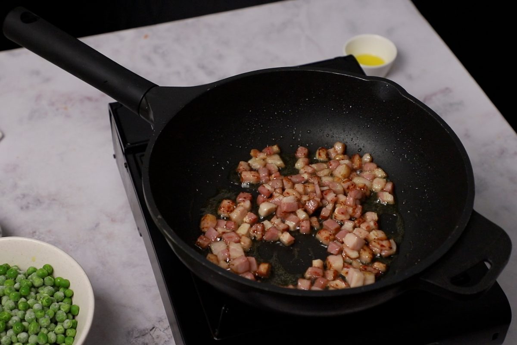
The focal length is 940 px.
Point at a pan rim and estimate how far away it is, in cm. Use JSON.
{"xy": [320, 293], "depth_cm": 73.3}
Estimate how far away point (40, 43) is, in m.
0.920
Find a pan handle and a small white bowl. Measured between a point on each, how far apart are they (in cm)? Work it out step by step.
Pan handle: pixel (470, 261), depth ≈ 76.3 cm
Small white bowl: pixel (372, 49), depth ≈ 117.1 cm
Offset across the image ≈ 22.8 cm
Depth offset = 117.1 − 76.3 = 40.8 cm
Total distance = √(offset across the image² + depth offset²) = √(22.8² + 40.8²) = 46.7 cm
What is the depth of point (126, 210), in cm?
100.6
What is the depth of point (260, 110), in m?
0.964
